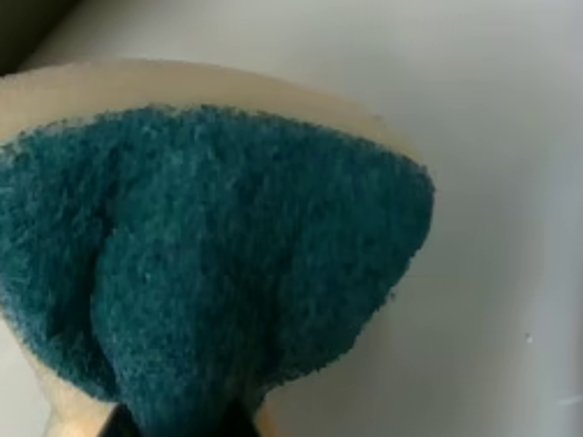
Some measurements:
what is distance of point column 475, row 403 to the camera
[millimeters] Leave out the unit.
165
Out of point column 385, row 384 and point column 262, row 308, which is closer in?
point column 262, row 308
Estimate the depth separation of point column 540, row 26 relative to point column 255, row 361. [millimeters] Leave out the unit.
59
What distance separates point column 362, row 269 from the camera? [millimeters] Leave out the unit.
94
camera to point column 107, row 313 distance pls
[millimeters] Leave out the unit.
83
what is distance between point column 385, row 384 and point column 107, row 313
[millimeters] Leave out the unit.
91
